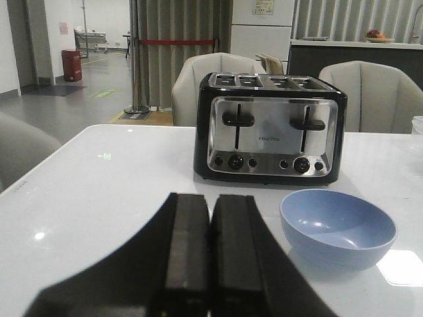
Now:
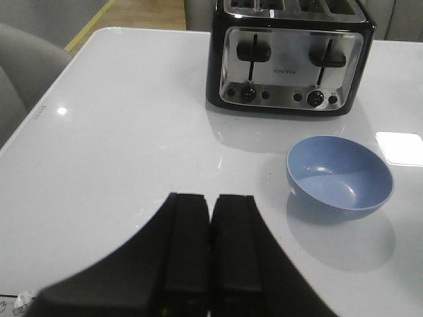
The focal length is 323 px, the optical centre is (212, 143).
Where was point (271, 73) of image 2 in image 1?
[256, 141]
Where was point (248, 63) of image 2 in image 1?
[234, 130]
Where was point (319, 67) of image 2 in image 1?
[301, 132]
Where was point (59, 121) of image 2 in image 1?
[39, 194]
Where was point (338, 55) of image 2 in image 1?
[317, 120]
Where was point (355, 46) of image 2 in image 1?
[331, 112]
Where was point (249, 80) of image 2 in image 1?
[236, 149]
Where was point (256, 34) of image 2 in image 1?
[239, 104]
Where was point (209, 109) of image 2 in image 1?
[197, 181]
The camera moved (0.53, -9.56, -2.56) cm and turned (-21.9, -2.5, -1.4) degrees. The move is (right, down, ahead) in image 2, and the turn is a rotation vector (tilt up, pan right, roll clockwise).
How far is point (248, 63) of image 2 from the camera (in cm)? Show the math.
Match in image 1: (234, 130)
Lens distortion: small
Without the rotation = (234, 130) rotated by (21.9, 2.5, 1.4) degrees = (253, -2)
Shift in y = -2 - 63 = -65 px
Pixels from centre = -2 - 143 = -145 px
Depth = (focal length * move down - pixels from centre * move ahead) / shift = (323 * (-9.56) - (-145) * (-2.56)) / (-65) = (-3087.88 - 371.2) / (-65) = -3459.08 / (-65) = 53.2 cm
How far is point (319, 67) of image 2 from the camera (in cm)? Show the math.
Match in image 1: (301, 132)
Lens distortion: small
Without the rotation = (301, 132) rotated by (21.9, 2.5, 1.4) degrees = (327, 2)
Shift in y = 2 - 67 = -65 px
Pixels from centre = 2 - 143 = -141 px
Depth = (focal length * move down - pixels from centre * move ahead) / shift = (323 * (-9.56) - (-141) * (-2.56)) / (-65) = (-3087.88 - 360.96) / (-65) = -3448.84 / (-65) = 53.1 cm
